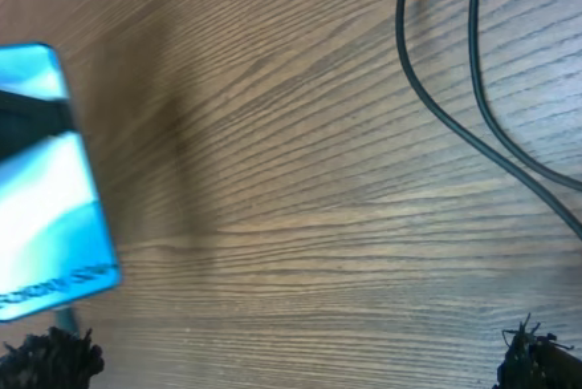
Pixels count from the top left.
what's the forward distance to the phone from the fingertips along the approach axis Answer: about 15.0 centimetres
Align with the phone: left or right? Answer: left
